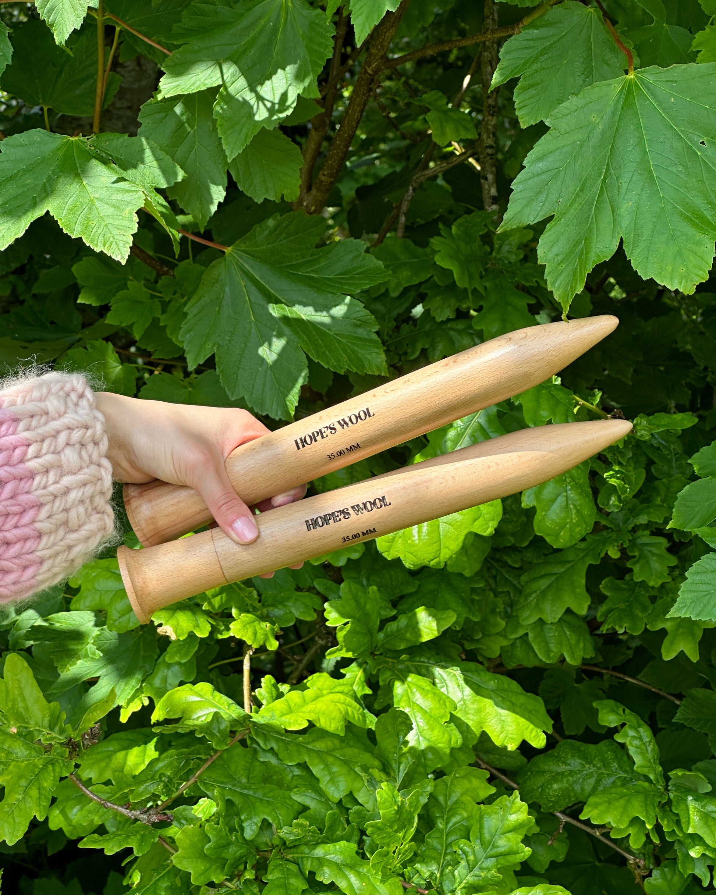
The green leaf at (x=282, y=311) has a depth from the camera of 979 mm.
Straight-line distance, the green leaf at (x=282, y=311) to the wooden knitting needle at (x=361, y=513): 253 mm.
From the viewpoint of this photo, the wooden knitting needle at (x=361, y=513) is 781 mm away.
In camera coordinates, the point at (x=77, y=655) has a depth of 985 mm.
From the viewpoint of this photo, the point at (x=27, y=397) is 808 mm away.
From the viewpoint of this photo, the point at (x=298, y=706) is 875 mm away.
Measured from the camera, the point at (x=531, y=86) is 862 mm away.
